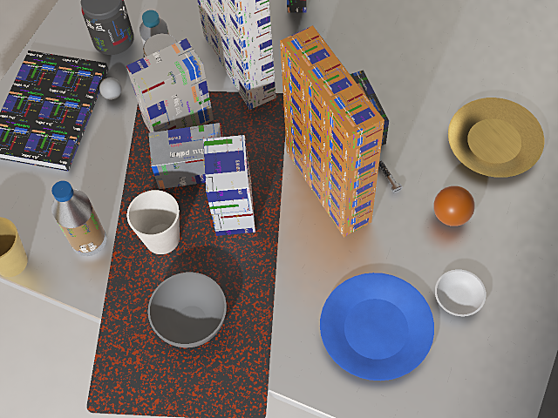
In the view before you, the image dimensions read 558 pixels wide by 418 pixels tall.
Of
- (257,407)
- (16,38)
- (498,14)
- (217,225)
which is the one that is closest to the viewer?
(257,407)

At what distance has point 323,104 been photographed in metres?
1.19

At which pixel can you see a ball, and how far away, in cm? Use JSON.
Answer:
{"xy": [453, 205], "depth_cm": 136.6}

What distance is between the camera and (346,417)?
1274mm

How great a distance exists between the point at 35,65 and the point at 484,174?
843 millimetres

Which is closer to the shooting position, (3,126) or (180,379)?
(180,379)

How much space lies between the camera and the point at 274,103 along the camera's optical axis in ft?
5.08

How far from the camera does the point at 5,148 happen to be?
1.50 metres

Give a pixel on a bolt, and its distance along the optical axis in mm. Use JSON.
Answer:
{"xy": [391, 178], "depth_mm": 1449}

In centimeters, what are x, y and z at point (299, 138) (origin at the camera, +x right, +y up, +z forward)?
(3.3, 11.4, 138.1)

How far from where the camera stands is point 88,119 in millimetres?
1547

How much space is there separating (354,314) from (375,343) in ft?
0.19

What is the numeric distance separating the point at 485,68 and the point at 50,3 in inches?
58.13

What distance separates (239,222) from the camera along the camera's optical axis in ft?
4.56

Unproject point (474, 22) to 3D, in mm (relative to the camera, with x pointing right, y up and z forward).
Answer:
(373, 357, 1621)

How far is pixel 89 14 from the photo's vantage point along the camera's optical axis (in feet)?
4.99

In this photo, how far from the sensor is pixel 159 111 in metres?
1.43

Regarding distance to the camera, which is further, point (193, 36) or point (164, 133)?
point (193, 36)

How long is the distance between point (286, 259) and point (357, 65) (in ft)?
1.37
